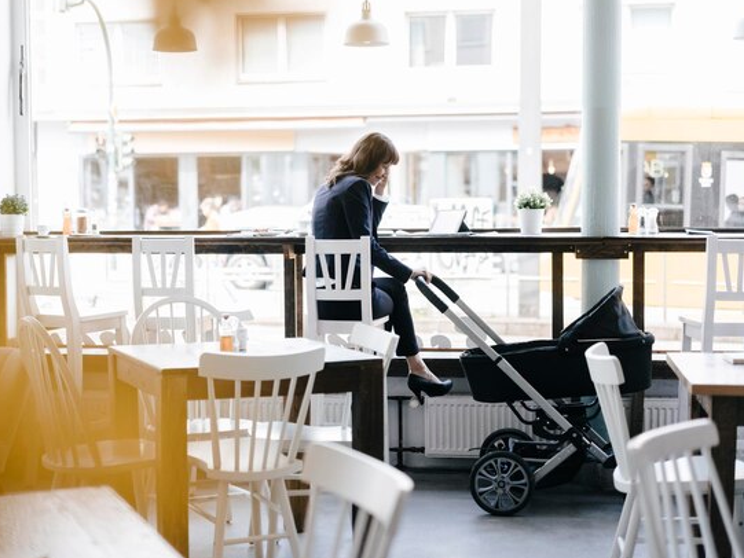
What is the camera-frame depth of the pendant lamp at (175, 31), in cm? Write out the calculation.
Edge pixels: (153, 41), (196, 41)
Real span across the line of sight ≈ 23.8 cm
Span in the image = 196 - 153 = 43 px
Focal length ≈ 1220 px
Depth = focal length × real span / span in the image = 1220 × 23.8 / 43 = 675.3 cm
